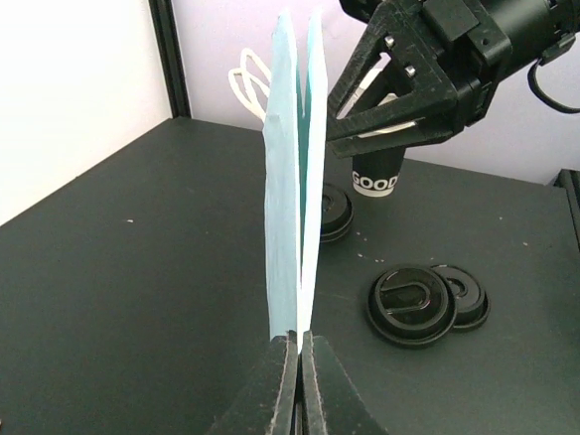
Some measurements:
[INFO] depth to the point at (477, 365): 35.5 centimeters
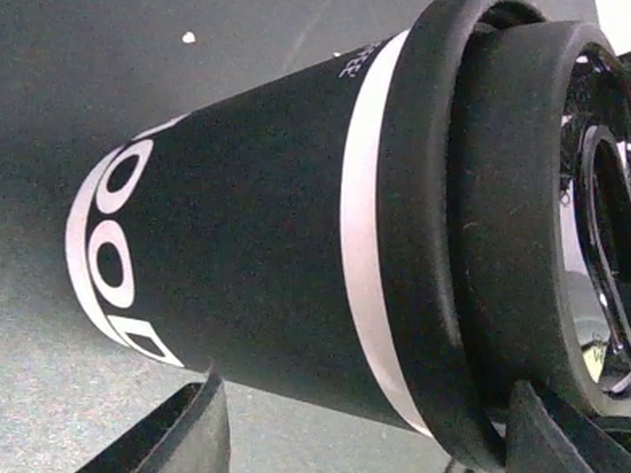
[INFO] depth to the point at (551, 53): 8.9 centimeters
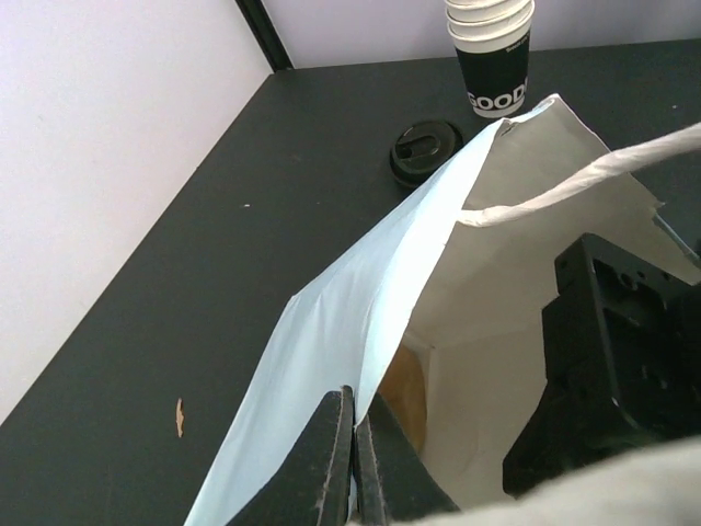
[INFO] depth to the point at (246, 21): 75.4 centimeters
